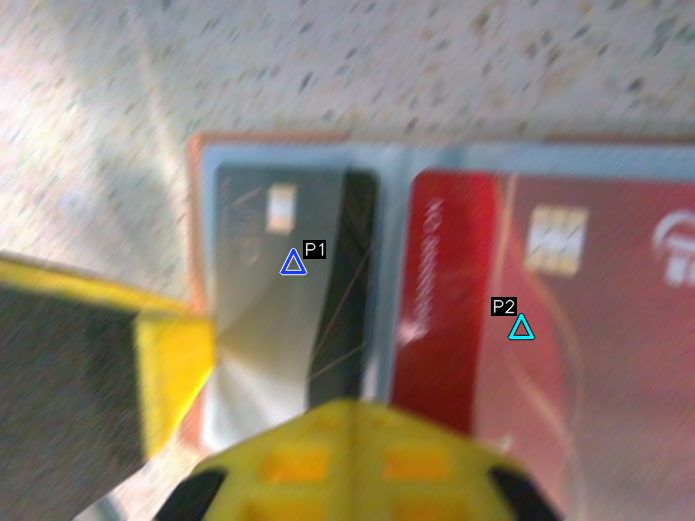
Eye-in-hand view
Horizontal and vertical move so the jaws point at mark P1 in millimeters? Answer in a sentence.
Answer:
Adjust 15 mm left and 27 mm up.
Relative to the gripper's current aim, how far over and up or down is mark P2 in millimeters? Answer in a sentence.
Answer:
That's 31 mm right and 27 mm up.
